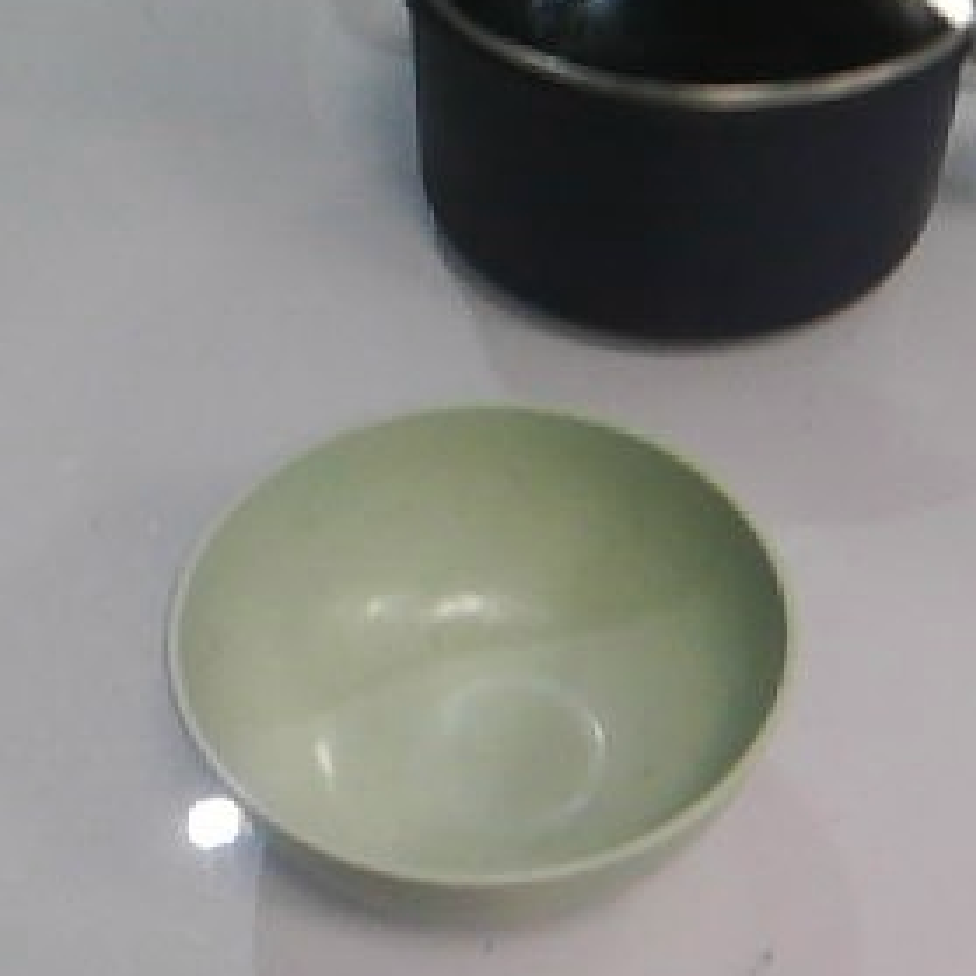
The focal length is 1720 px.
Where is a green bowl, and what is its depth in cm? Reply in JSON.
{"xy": [484, 641], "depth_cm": 44.6}
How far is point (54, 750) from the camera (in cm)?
41.8
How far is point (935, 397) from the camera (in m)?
0.503
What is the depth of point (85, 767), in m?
0.416
